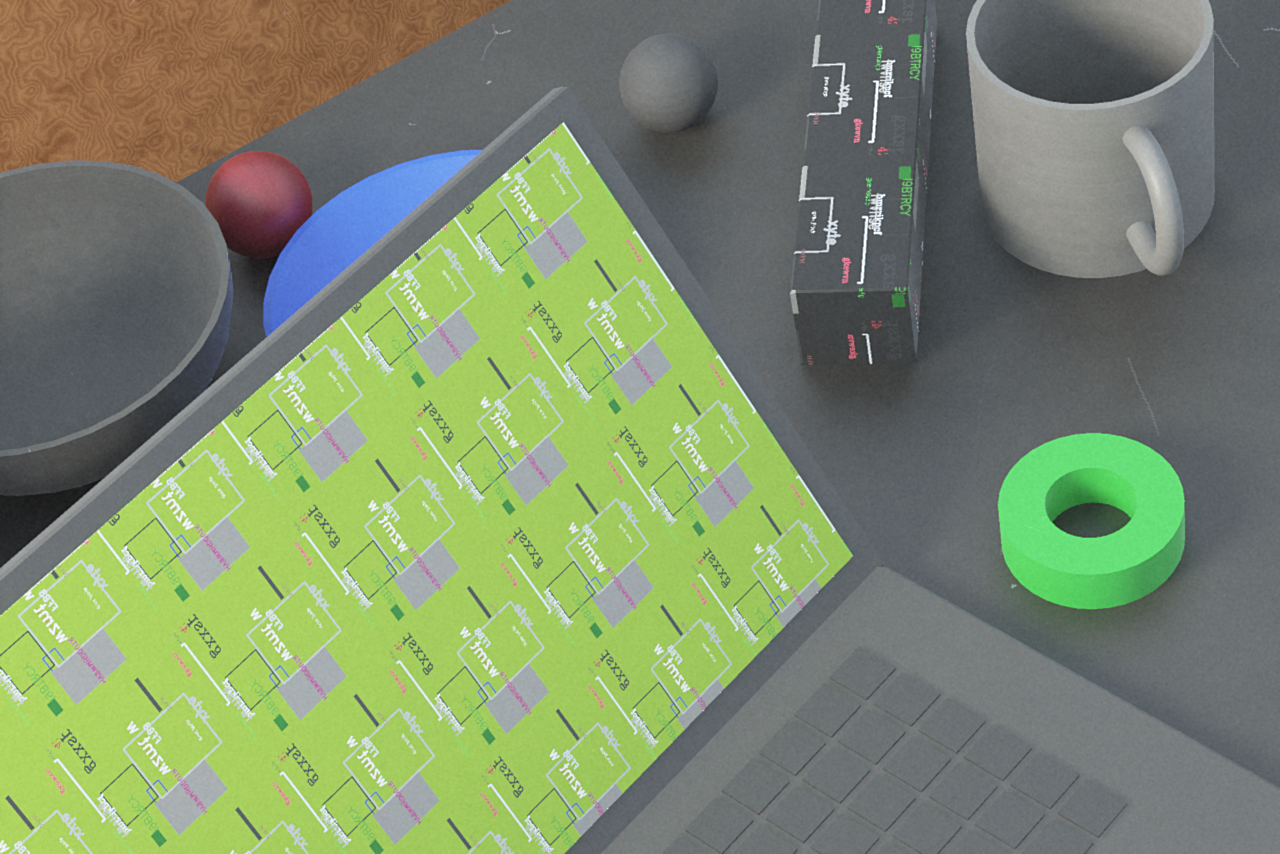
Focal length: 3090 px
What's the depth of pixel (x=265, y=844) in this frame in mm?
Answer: 948 mm
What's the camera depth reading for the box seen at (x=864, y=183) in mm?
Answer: 1164 mm
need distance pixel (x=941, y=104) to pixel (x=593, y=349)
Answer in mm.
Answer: 288 mm
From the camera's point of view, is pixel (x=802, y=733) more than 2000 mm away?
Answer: nope
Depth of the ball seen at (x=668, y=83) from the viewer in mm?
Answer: 1229 mm
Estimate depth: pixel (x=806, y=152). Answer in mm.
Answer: 1180 mm
